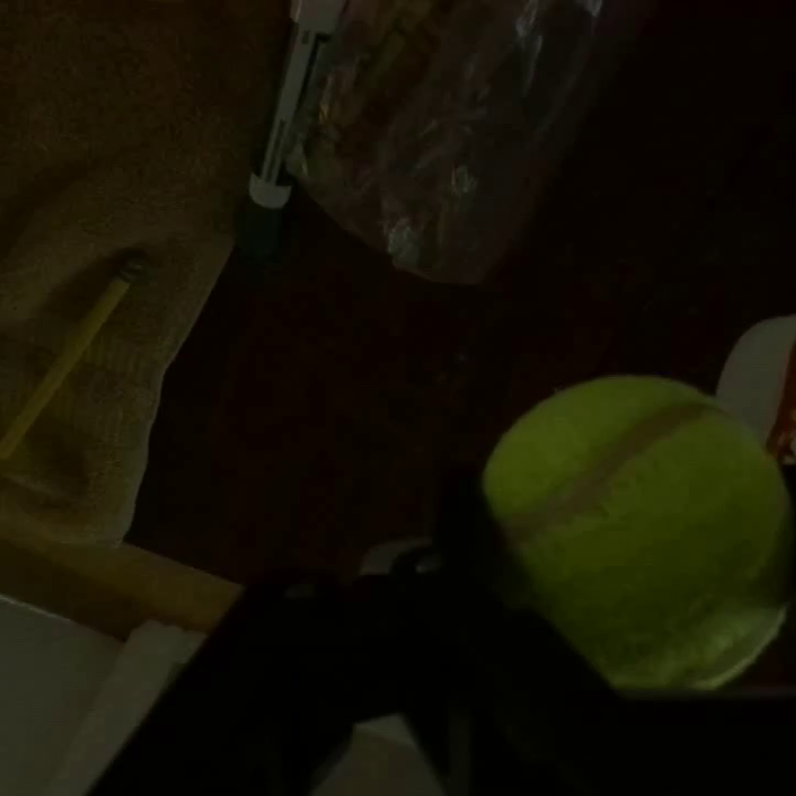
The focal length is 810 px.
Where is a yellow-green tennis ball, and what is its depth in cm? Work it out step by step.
Position in the image: (631, 479)
Opposite edges: (524, 415), (771, 639)
Apparent size = √((771 - 524)² + (639 - 415)²) = 333 px
Physical size ≈ 5.8 cm
Depth = focal length · physical size / apparent size = 810 · 5.8 / 333 = 14.1 cm
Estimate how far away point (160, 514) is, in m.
0.476
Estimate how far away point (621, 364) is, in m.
0.379
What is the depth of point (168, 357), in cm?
39.8
